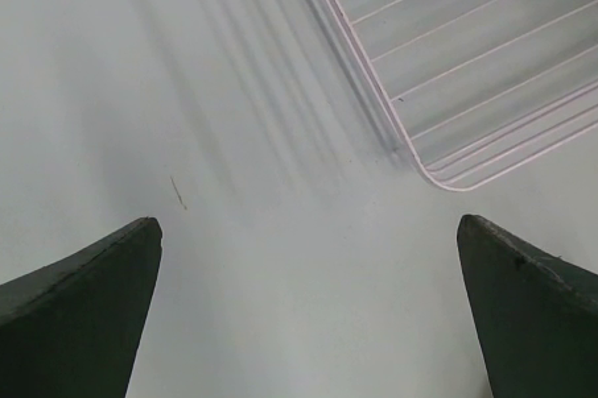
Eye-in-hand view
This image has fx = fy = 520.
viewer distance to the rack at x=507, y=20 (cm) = 38
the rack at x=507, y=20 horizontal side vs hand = right
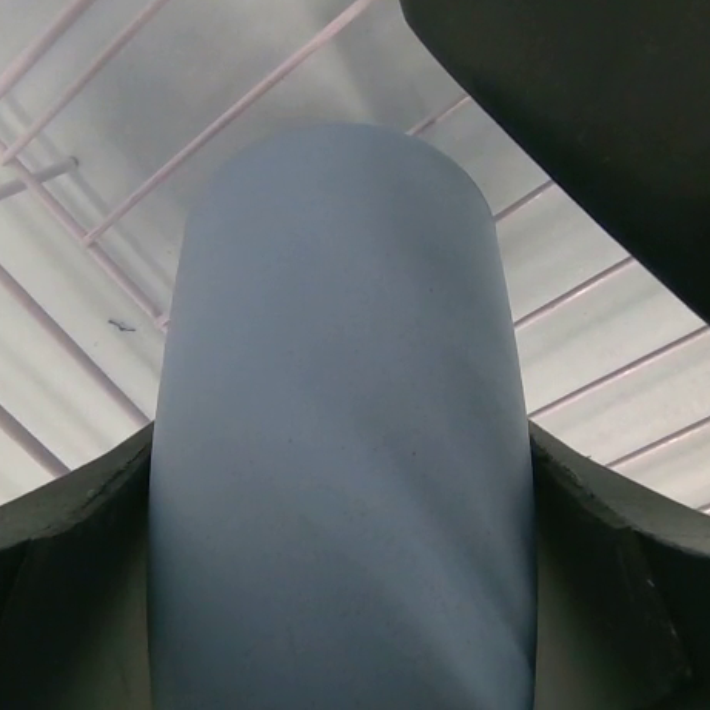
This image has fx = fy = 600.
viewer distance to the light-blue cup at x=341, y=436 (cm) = 9
